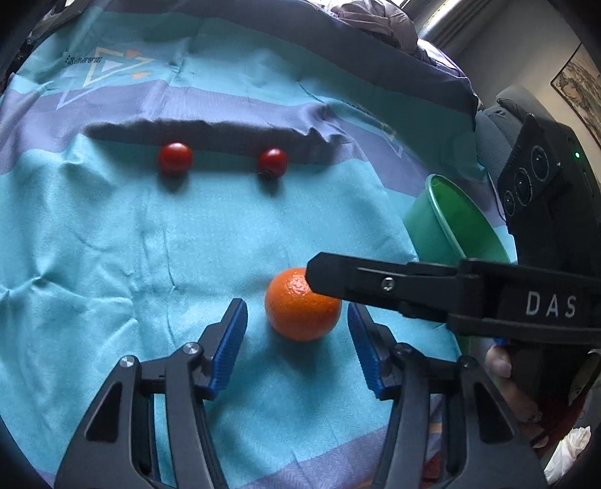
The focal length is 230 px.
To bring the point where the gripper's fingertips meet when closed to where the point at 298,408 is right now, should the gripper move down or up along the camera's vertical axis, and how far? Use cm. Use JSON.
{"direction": "down", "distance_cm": 6.2}

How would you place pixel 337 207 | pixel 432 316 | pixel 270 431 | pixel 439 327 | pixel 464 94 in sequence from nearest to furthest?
pixel 432 316 < pixel 270 431 < pixel 439 327 < pixel 337 207 < pixel 464 94

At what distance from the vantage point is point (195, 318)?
117 millimetres

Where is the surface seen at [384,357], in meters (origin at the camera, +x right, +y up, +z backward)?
(0.031, -0.041, -0.075)

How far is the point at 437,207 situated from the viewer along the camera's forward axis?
0.177m

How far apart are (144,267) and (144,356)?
54 mm

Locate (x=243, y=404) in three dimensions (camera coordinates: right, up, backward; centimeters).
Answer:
(-3.2, -8.7, -10.3)

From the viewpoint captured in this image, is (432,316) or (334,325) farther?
(334,325)

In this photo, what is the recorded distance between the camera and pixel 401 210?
294mm

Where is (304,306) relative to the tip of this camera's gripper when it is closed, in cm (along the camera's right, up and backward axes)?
(0.2, 0.4, 1.4)

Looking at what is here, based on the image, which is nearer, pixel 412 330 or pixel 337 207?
pixel 412 330

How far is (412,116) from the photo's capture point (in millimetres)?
533

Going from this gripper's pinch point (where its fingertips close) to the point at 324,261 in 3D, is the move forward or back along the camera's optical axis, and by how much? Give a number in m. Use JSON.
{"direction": "back", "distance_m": 0.033}

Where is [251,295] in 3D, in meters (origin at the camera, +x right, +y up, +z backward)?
(-0.032, -0.031, -0.144)

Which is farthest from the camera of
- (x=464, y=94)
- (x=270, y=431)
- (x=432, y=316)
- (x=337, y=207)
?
(x=464, y=94)

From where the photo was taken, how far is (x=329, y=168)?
0.242 m

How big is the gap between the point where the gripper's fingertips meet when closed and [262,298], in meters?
0.029

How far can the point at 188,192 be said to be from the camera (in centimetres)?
16.2

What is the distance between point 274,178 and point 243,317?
141mm

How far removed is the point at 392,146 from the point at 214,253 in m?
0.429

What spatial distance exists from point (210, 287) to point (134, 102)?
8.55 inches

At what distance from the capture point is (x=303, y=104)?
29.4 cm

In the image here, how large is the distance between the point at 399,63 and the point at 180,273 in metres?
0.678

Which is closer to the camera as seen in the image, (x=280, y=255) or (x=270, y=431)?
(x=270, y=431)

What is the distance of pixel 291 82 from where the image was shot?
368 millimetres

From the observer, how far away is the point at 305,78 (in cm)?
40.1

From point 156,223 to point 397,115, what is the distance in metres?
0.644
